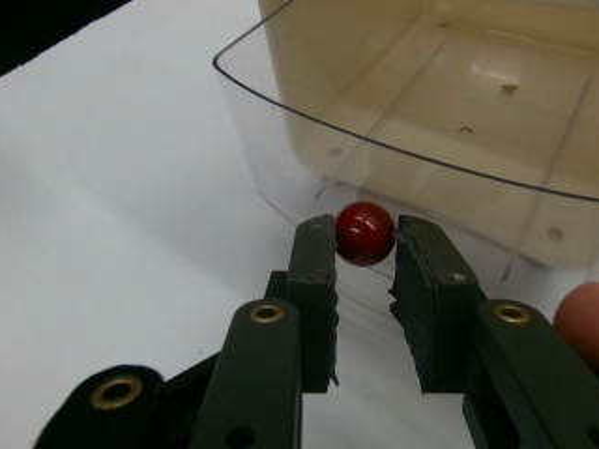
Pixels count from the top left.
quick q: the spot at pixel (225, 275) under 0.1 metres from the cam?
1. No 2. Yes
1
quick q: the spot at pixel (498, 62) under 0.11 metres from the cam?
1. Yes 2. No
2
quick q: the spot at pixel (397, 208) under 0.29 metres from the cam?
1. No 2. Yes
2
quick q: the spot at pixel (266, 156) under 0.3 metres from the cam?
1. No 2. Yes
2
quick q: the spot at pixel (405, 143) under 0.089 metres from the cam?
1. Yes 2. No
2
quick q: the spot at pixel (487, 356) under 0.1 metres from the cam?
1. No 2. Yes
2
